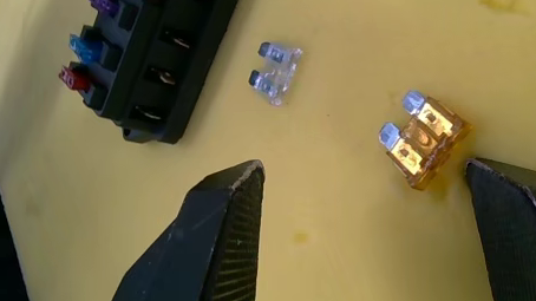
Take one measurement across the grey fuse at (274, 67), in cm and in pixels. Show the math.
Real span ≈ 1.6 cm
Edge pixels: (265, 96), (282, 45)
Span in pixels = √((282 − 265)² + (96 − 45)²) = 54 px
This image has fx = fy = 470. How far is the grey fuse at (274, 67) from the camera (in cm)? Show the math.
Depth = focal length × real span / span in pixels = 470 × 1.6 / 54 = 13.9 cm
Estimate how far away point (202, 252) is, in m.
0.065
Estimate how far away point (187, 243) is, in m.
0.067
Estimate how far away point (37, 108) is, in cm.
29.3
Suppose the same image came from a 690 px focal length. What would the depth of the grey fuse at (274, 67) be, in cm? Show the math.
Depth = focal length × real span / span in pixels = 690 × 1.6 / 54 = 20.4 cm
